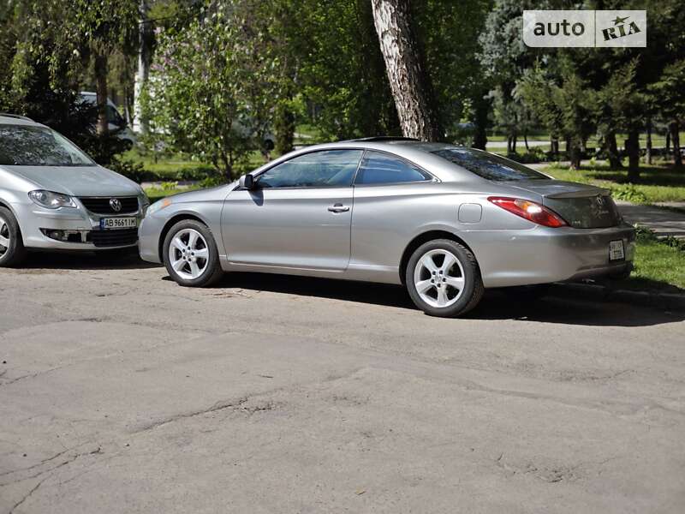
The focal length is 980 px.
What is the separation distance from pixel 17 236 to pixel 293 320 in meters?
4.42

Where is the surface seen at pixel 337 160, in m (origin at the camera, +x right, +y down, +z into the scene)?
(-0.04, -0.89, 9.07)

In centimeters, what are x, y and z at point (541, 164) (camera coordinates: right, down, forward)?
(693, -320, 3419)

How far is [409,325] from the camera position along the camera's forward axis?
7.90 m

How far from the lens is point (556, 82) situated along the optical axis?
1200 inches

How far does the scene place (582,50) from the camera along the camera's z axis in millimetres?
25031

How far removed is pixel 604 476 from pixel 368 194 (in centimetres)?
454

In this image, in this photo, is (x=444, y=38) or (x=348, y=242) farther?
(x=444, y=38)

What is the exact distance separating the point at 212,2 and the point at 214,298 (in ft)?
33.7

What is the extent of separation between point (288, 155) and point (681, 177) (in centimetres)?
2059

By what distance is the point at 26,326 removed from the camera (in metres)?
7.81

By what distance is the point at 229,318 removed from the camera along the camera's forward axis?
8.20 metres

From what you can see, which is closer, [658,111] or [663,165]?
[658,111]

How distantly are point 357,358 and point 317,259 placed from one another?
233 cm

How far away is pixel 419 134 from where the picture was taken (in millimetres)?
12352

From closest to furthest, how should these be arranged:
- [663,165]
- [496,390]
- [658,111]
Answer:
[496,390] → [658,111] → [663,165]

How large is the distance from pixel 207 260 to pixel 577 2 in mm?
24452

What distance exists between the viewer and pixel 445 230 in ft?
26.5

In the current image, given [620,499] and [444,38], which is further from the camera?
[444,38]

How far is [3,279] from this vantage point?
406 inches

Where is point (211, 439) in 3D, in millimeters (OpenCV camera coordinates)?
(-666, 927, 5008)

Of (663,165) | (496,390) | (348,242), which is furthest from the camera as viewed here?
(663,165)

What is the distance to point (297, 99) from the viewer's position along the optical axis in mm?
17438
